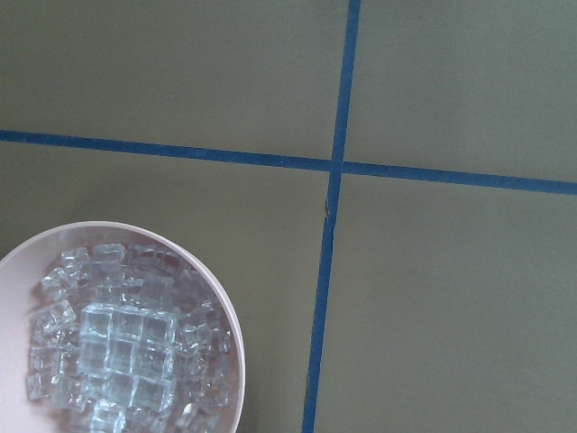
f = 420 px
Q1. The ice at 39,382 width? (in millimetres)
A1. 21mm

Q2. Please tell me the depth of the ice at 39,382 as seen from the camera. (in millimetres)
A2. 330mm

